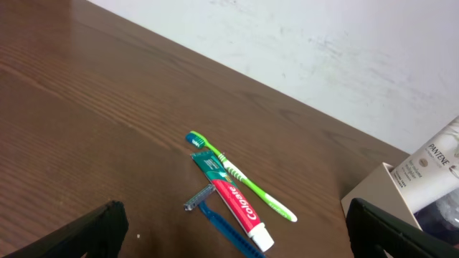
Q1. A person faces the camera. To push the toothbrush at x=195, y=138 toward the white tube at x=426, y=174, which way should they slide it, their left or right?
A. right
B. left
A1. B.

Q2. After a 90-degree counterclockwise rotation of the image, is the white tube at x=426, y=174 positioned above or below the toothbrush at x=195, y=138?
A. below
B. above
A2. B.

